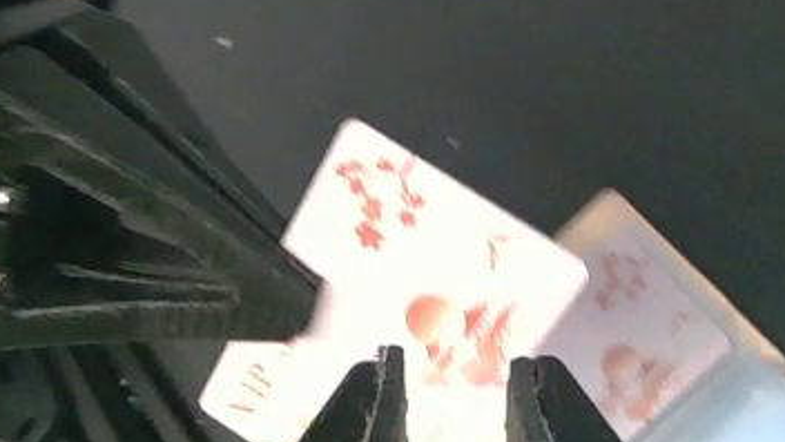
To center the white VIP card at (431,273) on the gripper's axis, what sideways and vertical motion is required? 0.4 cm left, 3.4 cm down
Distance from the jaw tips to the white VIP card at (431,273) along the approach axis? 6.7 cm
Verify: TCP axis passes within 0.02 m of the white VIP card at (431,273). nope
